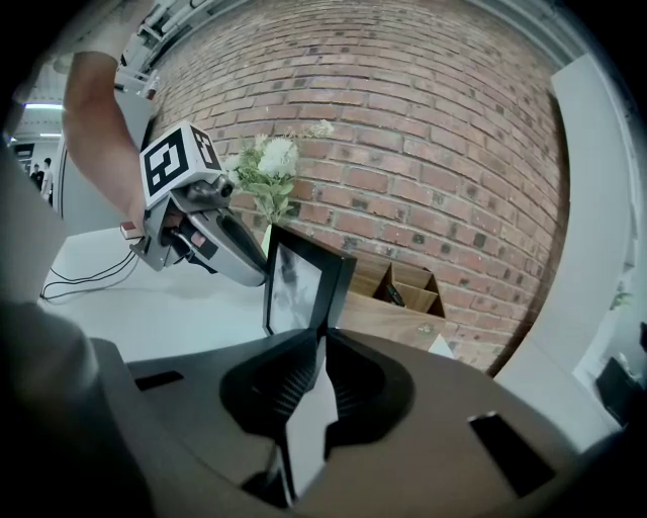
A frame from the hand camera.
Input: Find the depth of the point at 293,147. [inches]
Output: That's 9.9 in.
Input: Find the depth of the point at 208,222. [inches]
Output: That's 5.3 in.
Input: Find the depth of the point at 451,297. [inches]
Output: That's 14.7 in.
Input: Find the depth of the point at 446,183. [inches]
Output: That's 12.4 in.
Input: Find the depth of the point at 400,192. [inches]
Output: That's 13.7 in.
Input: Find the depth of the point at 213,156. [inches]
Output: That's 5.7 in.
